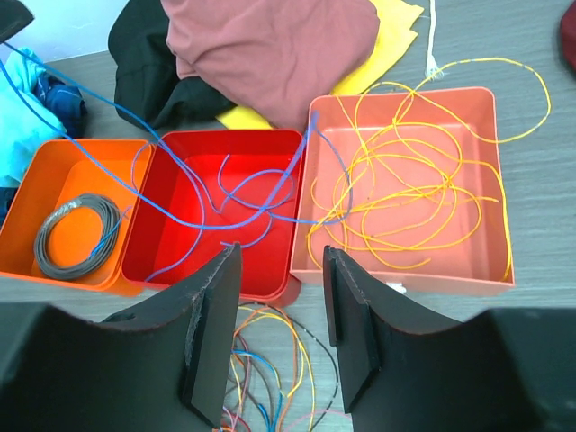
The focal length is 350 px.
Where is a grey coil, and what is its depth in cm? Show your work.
Position in the image: (99, 202)
Opposite edges: (40, 267), (117, 208)
Apparent span = √((117 - 40)² + (267 - 208)²) = 97 px
True span ≈ 12.1 cm
Distance = focal length × true span / apparent span = 350 × 12.1 / 97 = 43.7 cm
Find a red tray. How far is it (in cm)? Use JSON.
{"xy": [158, 240], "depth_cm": 43.0}
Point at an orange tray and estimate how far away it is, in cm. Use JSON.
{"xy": [471, 267], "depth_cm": 34.1}
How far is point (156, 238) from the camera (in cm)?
42.6
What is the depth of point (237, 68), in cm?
37.7
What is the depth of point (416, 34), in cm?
45.0
